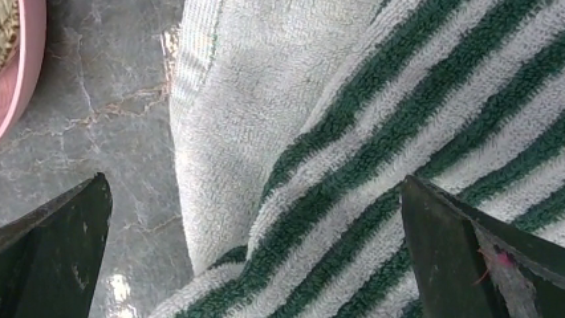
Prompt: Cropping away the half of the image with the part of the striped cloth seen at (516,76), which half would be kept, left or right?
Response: left

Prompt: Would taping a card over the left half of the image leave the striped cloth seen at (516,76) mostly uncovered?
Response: yes

